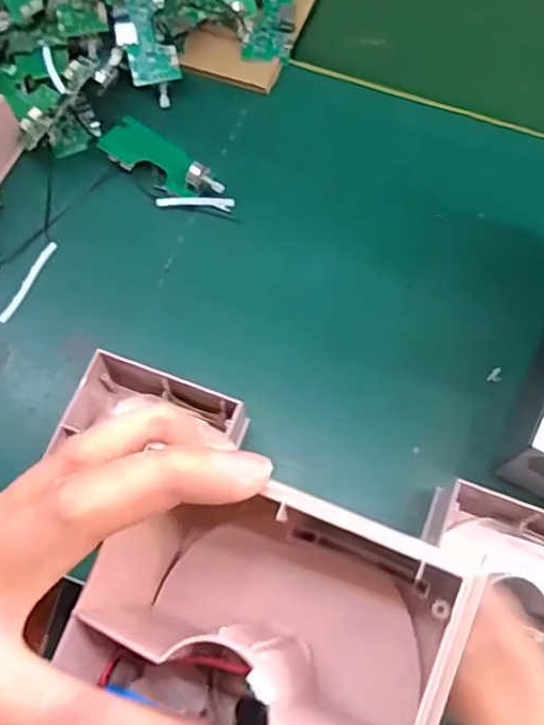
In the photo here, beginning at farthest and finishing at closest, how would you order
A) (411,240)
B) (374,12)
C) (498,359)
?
(374,12)
(411,240)
(498,359)

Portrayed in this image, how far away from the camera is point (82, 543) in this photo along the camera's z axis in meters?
0.168

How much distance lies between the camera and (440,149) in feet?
1.636

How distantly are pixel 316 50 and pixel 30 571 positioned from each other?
51.2 centimetres

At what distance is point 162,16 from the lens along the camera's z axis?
20.35 inches

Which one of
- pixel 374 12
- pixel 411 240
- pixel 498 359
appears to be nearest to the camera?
pixel 498 359

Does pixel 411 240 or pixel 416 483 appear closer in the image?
pixel 416 483

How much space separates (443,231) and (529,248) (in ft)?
0.207

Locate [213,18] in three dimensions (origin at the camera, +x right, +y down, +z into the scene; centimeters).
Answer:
(-4.8, -28.4, 53.3)

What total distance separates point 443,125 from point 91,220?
0.280m

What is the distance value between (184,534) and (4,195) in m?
0.378

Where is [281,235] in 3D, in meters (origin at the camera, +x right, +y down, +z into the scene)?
(0.007, -0.099, 0.499)

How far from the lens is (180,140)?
0.517m

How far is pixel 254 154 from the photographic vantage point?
1.700 feet

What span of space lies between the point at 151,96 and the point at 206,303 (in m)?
0.177

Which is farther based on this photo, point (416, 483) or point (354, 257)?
point (354, 257)

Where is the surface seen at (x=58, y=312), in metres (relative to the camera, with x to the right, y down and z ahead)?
(-0.156, -0.037, 0.469)

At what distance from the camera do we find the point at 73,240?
0.484 m

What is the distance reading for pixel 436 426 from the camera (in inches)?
17.88

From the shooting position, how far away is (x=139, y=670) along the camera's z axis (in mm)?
213

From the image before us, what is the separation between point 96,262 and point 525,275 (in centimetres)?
31.4

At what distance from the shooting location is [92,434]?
19.2cm

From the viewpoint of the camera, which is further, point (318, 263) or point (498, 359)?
point (318, 263)
